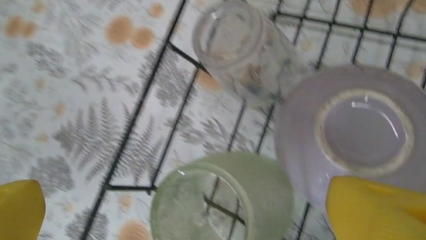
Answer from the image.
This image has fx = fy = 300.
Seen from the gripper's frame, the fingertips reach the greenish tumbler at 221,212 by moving 3.8cm right, 16.1cm down and 13.1cm forward.
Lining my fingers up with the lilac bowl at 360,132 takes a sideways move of 10.6cm right.
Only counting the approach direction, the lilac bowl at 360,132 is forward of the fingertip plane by 7.6cm.
